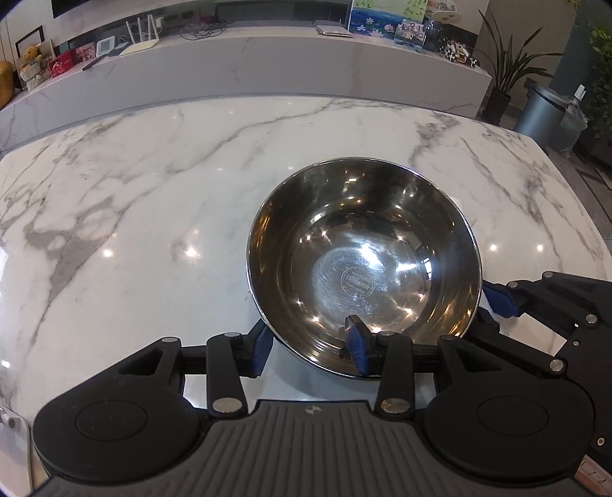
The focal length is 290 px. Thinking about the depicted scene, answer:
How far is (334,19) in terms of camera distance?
112.9cm

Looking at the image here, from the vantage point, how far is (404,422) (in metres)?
0.06

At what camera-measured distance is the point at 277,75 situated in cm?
111.4

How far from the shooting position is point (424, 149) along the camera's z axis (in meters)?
0.34

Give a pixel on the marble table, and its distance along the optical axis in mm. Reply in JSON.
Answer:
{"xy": [153, 229], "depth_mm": 229}

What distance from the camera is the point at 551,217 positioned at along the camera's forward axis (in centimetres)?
30.2

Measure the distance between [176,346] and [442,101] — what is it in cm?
160.6

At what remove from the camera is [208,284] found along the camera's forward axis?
206 millimetres

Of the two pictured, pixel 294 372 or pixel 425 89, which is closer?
pixel 294 372

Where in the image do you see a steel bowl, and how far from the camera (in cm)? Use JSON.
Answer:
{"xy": [363, 267], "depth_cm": 17.1}

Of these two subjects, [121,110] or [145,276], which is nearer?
[145,276]

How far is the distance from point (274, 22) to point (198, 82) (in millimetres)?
519

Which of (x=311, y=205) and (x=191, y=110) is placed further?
(x=191, y=110)

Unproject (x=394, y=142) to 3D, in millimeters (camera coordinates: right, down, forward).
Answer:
(106, -144, 336)

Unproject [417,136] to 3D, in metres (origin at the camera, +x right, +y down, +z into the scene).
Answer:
(0.147, -0.164, 0.354)

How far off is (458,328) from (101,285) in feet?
0.86

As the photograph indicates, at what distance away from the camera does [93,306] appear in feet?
0.60

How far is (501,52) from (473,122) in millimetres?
1318

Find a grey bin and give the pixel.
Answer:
[543,114]

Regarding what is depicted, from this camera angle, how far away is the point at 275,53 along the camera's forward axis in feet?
3.35
